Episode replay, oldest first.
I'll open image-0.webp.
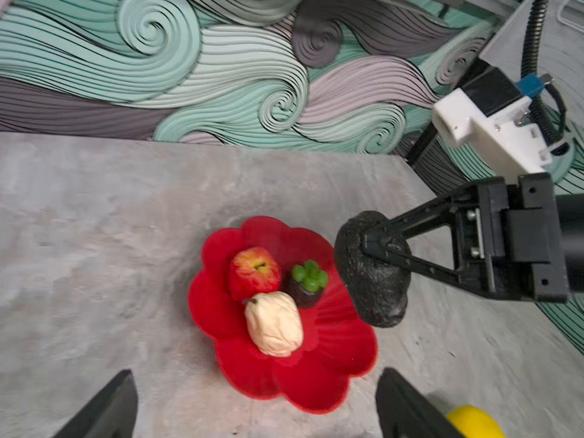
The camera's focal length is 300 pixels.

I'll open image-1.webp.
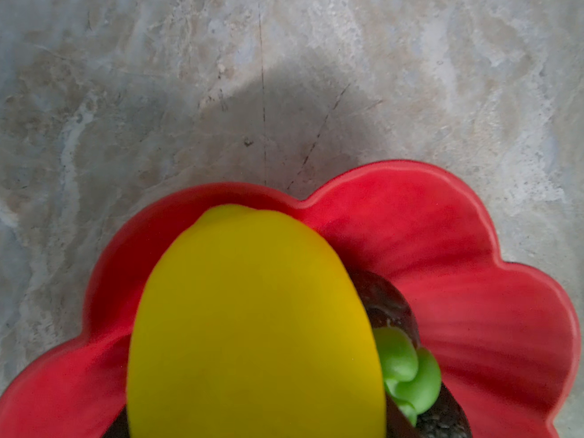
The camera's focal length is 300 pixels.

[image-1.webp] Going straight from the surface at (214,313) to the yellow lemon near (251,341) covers 1.0 cm.
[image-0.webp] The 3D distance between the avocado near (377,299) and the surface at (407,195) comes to 61.6 cm.
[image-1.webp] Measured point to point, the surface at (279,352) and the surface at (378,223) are 8.9 cm apart.
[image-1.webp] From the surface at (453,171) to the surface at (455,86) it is 4.2 cm.
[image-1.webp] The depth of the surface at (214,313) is 6.6 cm.
